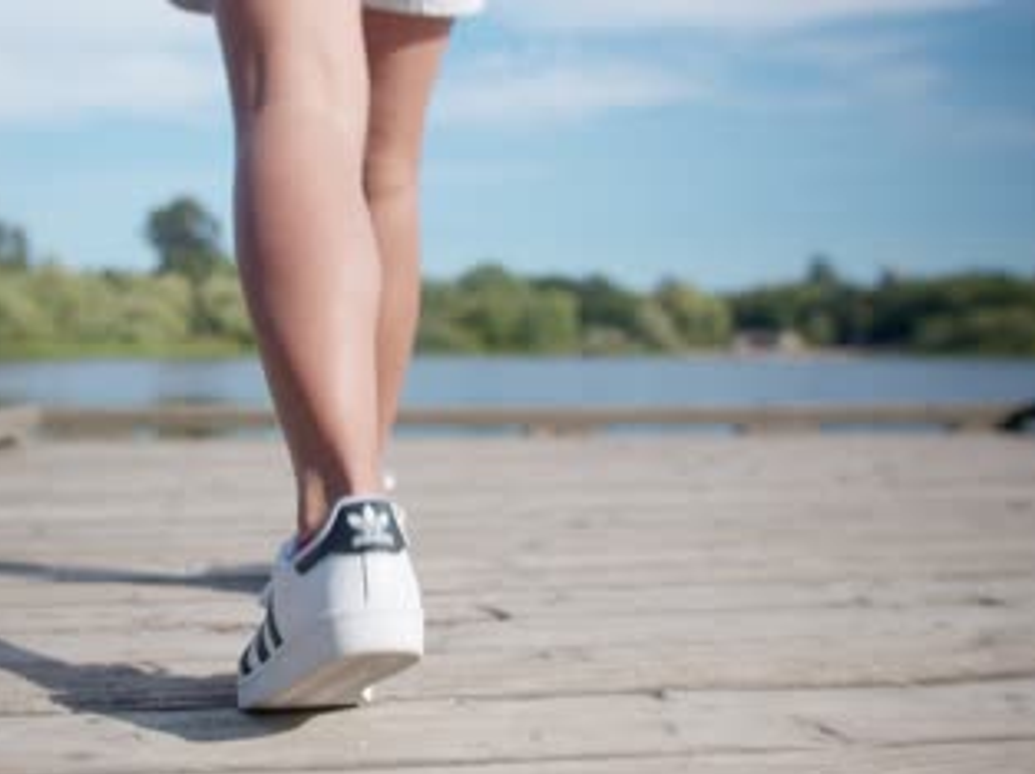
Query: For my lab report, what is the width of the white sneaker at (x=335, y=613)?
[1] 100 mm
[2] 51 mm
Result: 1
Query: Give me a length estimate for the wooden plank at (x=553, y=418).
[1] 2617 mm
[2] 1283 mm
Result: 1
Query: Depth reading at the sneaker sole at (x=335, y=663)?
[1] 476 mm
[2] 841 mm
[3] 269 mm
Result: 2
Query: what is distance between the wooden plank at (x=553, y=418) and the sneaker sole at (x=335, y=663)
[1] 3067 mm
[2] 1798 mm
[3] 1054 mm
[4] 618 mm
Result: 1
